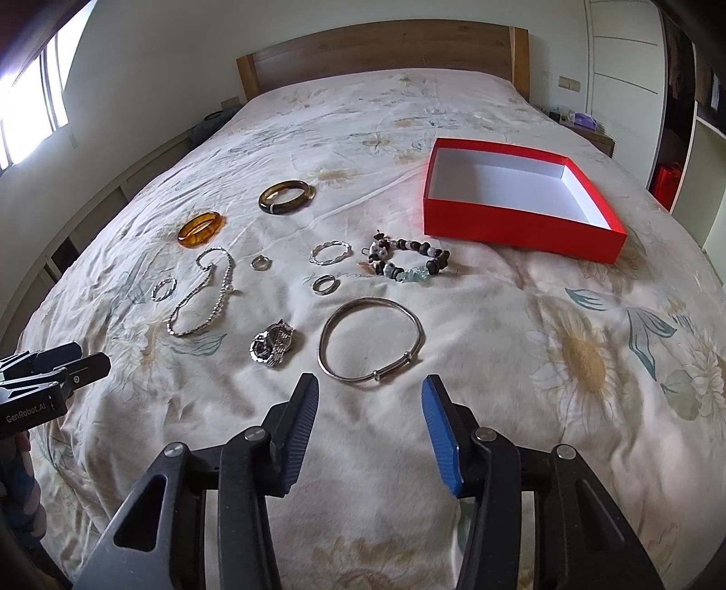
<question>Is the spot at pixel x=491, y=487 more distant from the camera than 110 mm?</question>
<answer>no</answer>
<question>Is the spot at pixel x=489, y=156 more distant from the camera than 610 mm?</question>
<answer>no</answer>
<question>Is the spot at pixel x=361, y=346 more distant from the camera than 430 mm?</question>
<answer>no</answer>
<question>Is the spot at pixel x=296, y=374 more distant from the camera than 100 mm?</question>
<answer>yes</answer>
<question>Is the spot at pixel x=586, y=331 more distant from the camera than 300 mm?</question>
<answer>no</answer>
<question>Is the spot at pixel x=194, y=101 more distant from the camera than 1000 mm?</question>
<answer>yes</answer>
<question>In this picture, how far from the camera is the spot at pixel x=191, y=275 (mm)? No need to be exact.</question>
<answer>about 276 mm</answer>
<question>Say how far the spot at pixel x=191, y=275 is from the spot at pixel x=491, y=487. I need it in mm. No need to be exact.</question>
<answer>about 334 mm</answer>
